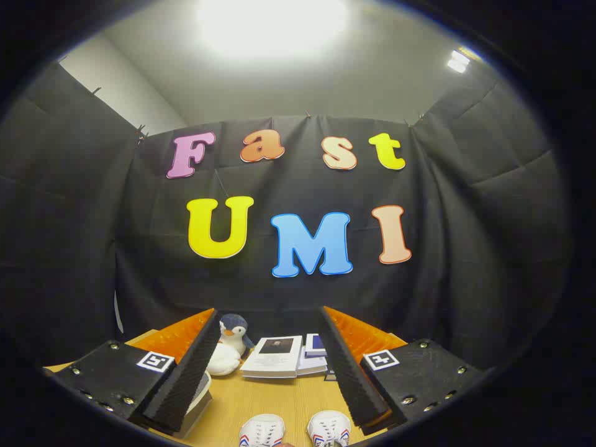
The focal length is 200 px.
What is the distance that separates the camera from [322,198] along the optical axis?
0.938 m

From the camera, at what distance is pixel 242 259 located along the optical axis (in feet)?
2.772

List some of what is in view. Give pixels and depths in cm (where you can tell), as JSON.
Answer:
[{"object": "counter", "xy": [270, 404]}, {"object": "pale box", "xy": [198, 397]}, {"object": "toy penguin", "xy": [233, 351], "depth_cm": 49.4}]

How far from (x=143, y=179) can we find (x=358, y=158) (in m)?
1.228

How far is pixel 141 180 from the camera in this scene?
2.993 feet

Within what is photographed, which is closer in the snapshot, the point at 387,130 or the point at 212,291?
the point at 212,291

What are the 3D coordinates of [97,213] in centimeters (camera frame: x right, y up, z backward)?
(-102.2, 7.5, -66.9)

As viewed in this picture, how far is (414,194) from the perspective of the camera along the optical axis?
3.172ft

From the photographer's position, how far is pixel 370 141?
1.062m

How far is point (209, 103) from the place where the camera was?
198.0 cm

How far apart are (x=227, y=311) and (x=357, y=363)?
865mm

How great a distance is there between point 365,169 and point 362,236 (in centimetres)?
40.8

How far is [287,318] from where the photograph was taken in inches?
31.03

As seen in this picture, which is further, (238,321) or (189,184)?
(189,184)

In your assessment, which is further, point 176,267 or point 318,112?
point 318,112

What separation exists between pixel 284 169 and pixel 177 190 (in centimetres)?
57.0

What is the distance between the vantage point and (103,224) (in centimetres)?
70.9

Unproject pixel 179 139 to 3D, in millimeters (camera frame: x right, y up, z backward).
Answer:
(-715, 619, -1011)
